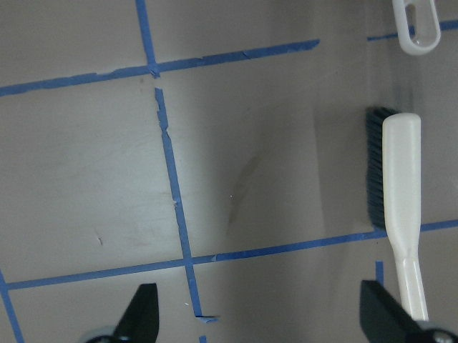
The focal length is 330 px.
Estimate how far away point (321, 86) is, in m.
0.374
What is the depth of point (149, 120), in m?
0.379
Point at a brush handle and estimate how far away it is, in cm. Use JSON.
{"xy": [408, 267], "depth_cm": 36.1}
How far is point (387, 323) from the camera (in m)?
0.120
